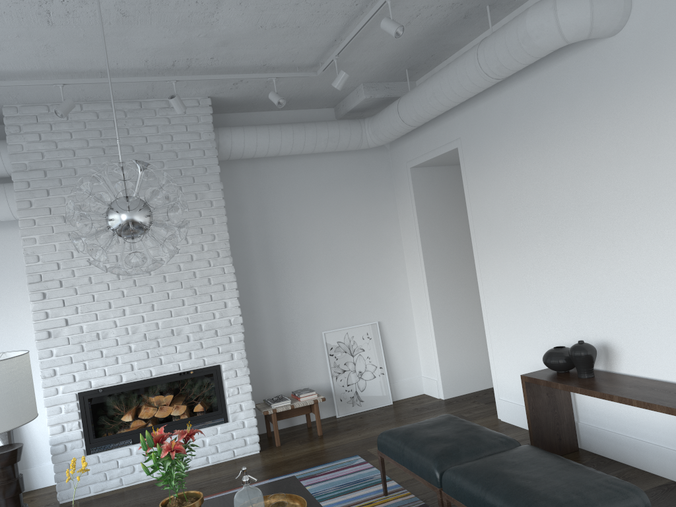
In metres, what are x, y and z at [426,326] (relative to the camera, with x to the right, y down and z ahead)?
(0.94, 0.78, 6.22)

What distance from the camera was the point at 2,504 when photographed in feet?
14.1

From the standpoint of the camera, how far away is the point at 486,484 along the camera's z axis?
2776 millimetres

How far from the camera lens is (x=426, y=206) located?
20.2ft

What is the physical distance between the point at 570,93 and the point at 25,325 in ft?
15.8

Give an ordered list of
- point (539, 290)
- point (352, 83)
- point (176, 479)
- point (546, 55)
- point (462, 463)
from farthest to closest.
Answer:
point (352, 83) → point (539, 290) → point (546, 55) → point (462, 463) → point (176, 479)

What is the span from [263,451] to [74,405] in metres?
1.64

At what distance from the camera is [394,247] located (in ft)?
21.1

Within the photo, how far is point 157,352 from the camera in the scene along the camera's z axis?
4.97 metres

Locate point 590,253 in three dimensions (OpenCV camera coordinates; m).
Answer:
(1.69, 0.00, 3.91)

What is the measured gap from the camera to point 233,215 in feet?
19.2

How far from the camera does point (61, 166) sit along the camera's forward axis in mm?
4818

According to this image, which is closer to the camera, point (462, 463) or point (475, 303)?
point (462, 463)

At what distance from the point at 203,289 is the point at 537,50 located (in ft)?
10.7

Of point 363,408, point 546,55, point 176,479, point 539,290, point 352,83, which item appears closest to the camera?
point 176,479

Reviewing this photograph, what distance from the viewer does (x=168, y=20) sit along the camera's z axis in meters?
3.62

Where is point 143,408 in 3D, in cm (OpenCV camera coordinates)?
(-164, 131, 493)

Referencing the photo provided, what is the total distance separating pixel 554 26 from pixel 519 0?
83cm

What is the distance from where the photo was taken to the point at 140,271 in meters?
2.76

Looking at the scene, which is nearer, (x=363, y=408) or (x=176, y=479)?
(x=176, y=479)

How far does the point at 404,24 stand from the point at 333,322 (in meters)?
3.10

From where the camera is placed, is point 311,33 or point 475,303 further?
point 475,303

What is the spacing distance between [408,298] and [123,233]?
433 cm
